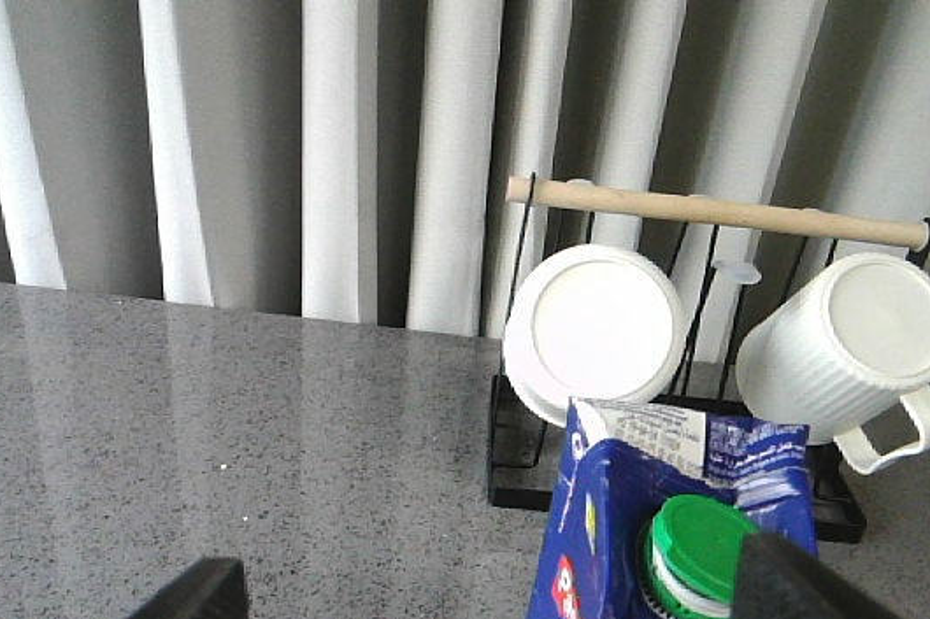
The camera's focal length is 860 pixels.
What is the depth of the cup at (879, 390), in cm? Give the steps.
Physical size ≈ 9.8 cm
Edges: (798, 293), (928, 448)
Size in pixels = √((928 − 798)² + (448 − 293)²) = 202 px
Depth = focal length × physical size / size in pixels = 860 × 9.8 / 202 = 41.7 cm
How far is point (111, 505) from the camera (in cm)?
47.0
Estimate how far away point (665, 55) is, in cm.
55.7
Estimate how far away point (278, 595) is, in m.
0.43
